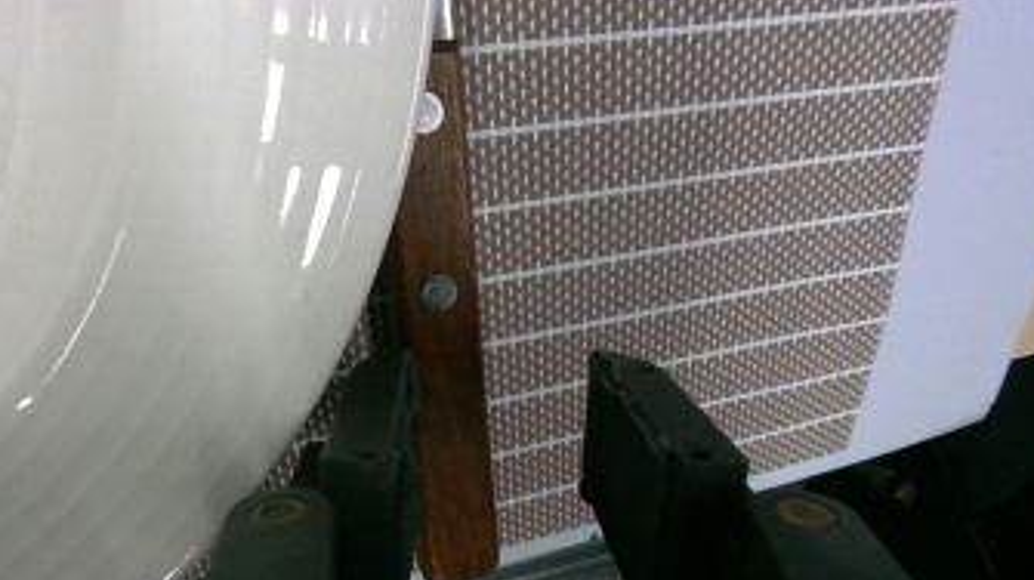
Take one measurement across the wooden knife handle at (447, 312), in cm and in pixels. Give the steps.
Real size ≈ 1.0 cm
Edge pixels: (408, 315), (479, 310)
Size in the image = sqrt((479 - 408)^2 + (315 - 310)^2) = 71 px
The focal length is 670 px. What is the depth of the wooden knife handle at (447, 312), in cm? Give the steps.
Distance from the camera = focal length * real size / size in the image = 670 * 1.0 / 71 = 9.4 cm
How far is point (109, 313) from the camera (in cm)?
7.7
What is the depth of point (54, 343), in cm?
7.9
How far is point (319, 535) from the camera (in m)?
0.061
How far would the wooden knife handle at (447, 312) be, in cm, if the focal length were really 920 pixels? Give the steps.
Distance from the camera = focal length * real size / size in the image = 920 * 1.0 / 71 = 13.0 cm
